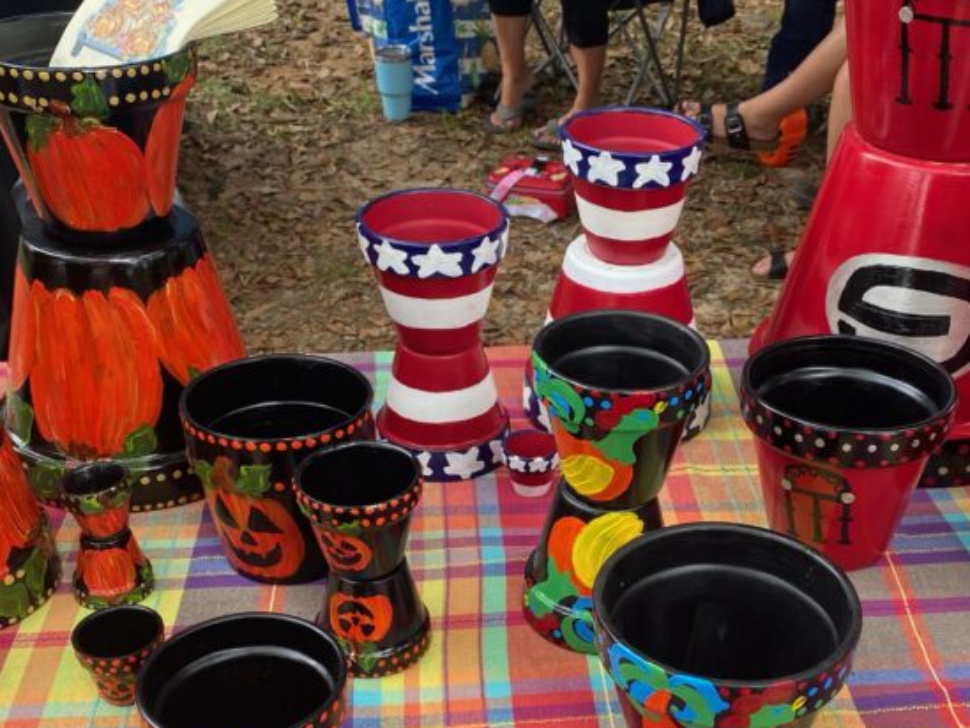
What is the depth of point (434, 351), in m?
1.022
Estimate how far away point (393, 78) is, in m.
3.564
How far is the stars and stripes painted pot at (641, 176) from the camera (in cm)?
101.3
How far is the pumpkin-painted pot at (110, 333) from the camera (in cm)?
94.8
